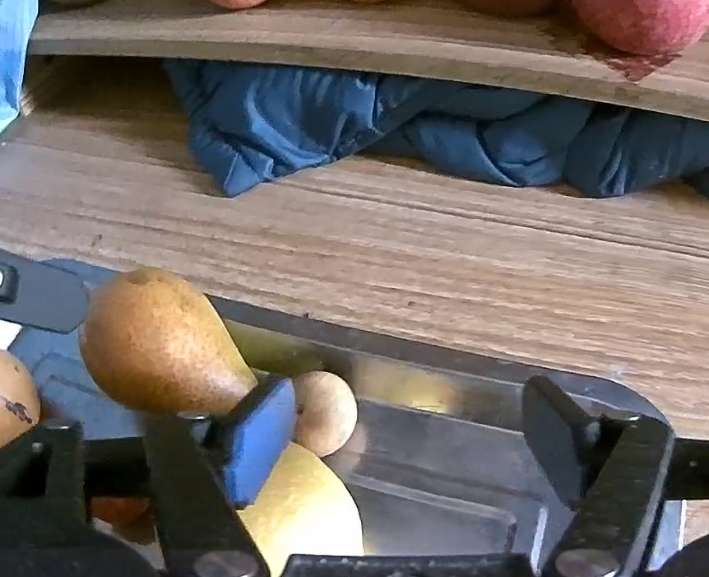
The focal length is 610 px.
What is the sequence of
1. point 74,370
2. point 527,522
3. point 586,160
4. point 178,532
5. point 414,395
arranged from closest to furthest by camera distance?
point 178,532
point 527,522
point 414,395
point 74,370
point 586,160

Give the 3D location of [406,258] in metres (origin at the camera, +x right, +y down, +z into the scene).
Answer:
(0.023, -0.013, 0.268)

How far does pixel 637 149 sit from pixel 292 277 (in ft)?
0.549

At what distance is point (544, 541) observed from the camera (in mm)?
178

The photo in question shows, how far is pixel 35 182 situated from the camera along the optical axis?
0.339 meters

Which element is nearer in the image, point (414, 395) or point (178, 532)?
point (178, 532)

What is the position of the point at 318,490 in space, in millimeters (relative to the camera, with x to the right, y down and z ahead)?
(-10, 54, 159)

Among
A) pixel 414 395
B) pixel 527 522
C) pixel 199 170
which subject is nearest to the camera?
pixel 527 522

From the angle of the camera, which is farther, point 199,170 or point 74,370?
point 199,170

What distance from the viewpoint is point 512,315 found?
24.2cm

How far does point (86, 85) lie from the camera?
16.20 inches

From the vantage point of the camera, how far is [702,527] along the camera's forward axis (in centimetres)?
16.6

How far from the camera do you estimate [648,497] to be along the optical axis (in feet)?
0.224

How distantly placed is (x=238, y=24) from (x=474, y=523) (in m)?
0.260

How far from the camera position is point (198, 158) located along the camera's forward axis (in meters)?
0.320

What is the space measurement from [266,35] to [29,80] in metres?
0.218

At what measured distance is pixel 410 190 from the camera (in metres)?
0.297

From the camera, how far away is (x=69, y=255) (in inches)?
11.57

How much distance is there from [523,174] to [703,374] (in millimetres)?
129

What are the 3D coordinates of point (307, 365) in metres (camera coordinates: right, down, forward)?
(-0.018, 0.029, 0.229)

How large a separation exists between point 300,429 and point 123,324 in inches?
2.70

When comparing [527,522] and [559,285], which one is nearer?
[527,522]

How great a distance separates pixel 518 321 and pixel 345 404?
0.268 ft
